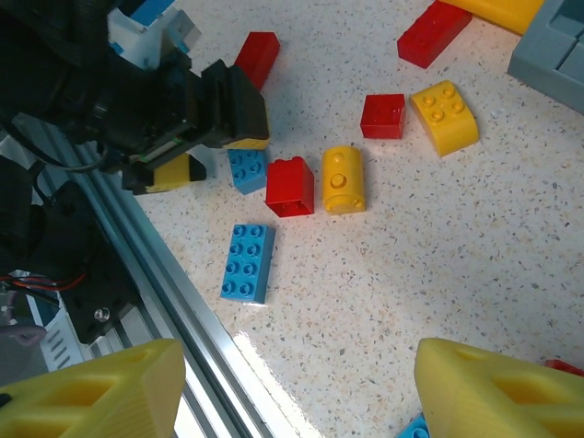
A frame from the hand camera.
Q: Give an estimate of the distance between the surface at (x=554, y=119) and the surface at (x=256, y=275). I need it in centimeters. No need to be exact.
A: 26cm
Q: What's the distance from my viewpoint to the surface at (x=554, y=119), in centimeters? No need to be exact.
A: 27cm
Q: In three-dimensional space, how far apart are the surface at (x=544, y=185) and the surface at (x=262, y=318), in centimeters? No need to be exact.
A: 23cm
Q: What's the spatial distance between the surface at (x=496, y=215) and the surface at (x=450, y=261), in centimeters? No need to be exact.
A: 5cm
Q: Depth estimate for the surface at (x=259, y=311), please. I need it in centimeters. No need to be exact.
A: 30cm
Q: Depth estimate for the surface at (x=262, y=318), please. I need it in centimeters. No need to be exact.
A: 29cm
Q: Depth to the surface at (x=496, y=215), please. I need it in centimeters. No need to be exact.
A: 26cm
